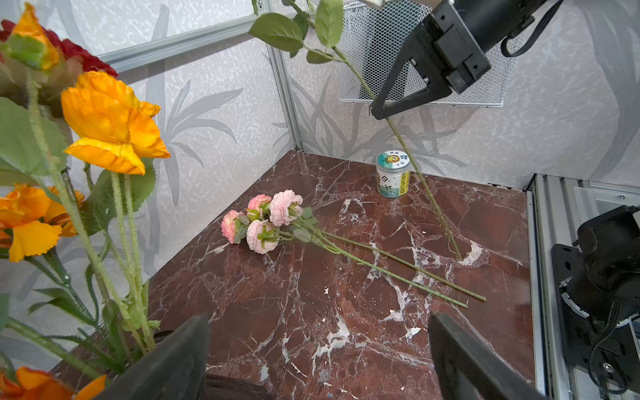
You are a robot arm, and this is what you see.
Which is horizontally closer to the image's right edge, the pink flower at (285, 202) or the stem at (447, 282)?
The stem.

Which way should the gripper move sideways to bump into the pink flower at (285, 202), left or right, from the camera's view?
Left.

Where, right or left, would the stem at (447, 282) be in a top-bottom flipped copy of the picture?
Right.

After a quarter turn clockwise of the image, which of the stem at (447, 282) or the pink flower at (285, 202) lies closer to the right edge?
The pink flower.

